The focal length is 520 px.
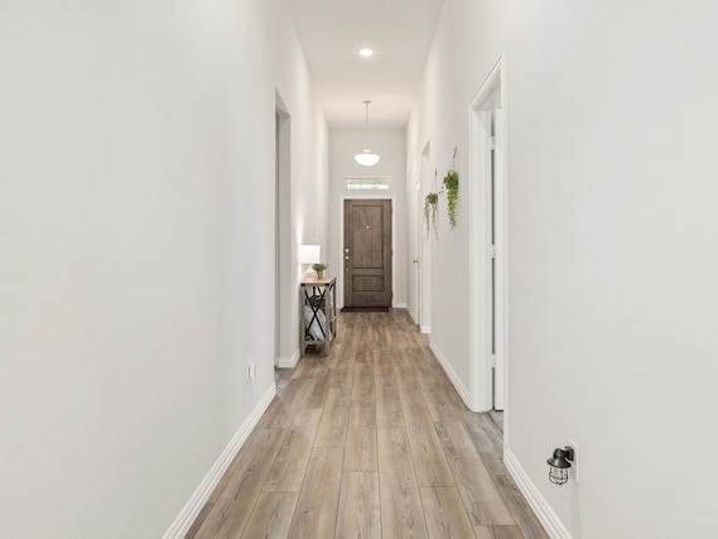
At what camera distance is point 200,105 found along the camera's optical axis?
223 centimetres

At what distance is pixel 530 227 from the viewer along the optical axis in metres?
2.20

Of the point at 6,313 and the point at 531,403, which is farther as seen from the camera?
the point at 531,403

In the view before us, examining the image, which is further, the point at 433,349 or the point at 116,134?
the point at 433,349

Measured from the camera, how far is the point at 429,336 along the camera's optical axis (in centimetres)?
616

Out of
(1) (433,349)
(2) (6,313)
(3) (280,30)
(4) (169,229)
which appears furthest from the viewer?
(1) (433,349)

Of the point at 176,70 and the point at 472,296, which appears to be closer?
the point at 176,70

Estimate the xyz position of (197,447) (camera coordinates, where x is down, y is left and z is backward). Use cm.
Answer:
(74, 67, -217)

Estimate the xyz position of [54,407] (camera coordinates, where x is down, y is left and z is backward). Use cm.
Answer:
(31, 69, -119)

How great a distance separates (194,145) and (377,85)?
200 inches

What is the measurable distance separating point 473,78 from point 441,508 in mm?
2591

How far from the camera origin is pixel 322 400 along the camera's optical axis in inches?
147

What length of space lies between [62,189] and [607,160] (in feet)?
4.72

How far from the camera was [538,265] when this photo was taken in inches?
83.2

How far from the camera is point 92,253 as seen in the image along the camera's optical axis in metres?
1.35

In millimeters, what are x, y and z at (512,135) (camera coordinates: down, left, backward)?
(-648, -747, -2477)

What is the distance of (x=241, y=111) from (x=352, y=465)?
79.3 inches

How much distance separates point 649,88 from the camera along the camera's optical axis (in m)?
1.25

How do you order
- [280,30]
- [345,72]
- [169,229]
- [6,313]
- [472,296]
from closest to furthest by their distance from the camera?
[6,313] < [169,229] < [472,296] < [280,30] < [345,72]

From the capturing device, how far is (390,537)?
192 centimetres

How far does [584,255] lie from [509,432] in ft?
4.05

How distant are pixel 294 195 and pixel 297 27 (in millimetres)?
1659

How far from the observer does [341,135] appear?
9238 mm
